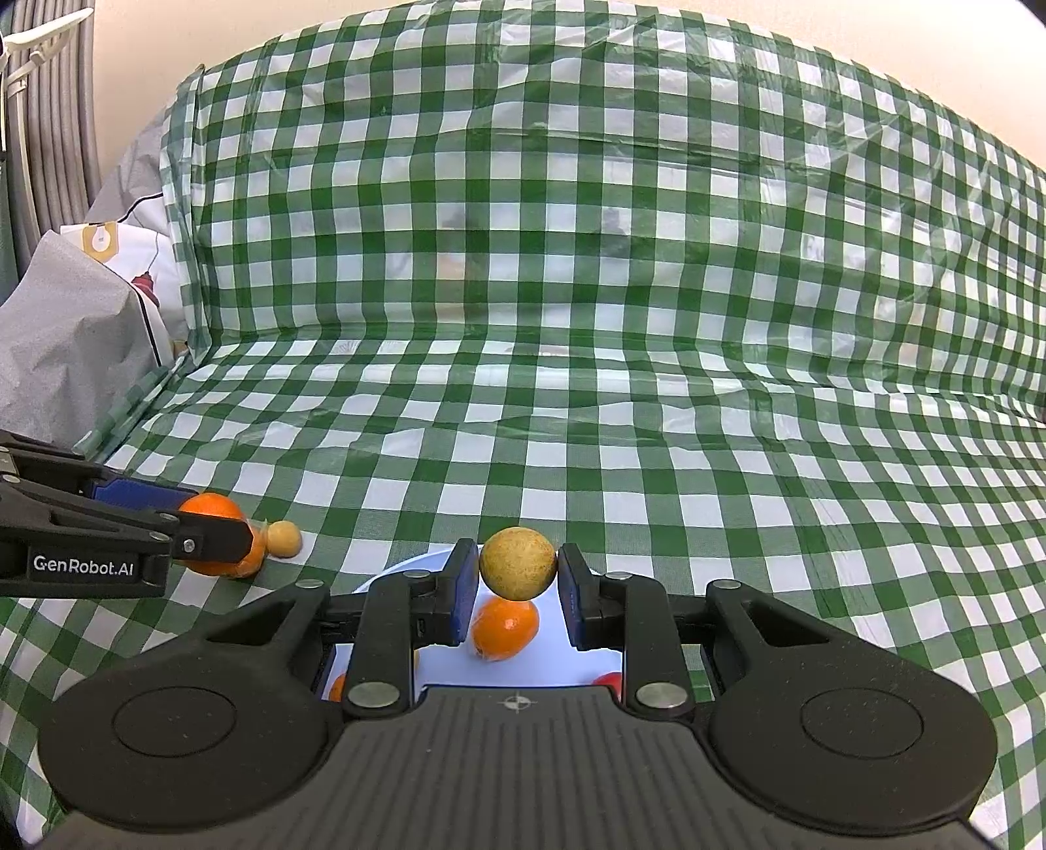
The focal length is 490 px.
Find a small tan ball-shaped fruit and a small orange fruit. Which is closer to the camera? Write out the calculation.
Small tan ball-shaped fruit: pixel (517, 559), depth ~ 13.4 cm
Small orange fruit: pixel (503, 627), depth ~ 25.2 cm
Depths: 13.4 < 25.2
Closer to the camera: small tan ball-shaped fruit
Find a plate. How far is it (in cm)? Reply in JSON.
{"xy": [546, 662], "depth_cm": 26.2}
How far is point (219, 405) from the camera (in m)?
0.45
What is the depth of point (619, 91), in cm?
43.6
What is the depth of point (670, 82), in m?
0.42
